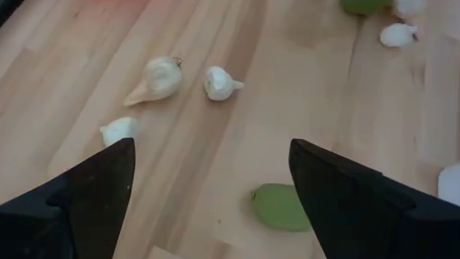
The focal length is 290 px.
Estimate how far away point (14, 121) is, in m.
0.281
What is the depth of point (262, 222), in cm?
26.6
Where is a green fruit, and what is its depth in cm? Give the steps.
Location: (281, 206)
Edges: (280, 183), (280, 230)
Apparent size = 230 − 183 = 47 px
Physical size ≈ 3.7 cm
Distance from the camera = focal length × physical size / apparent size = 290 × 3.7 / 47 = 22.8 cm
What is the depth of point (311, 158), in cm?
9.2
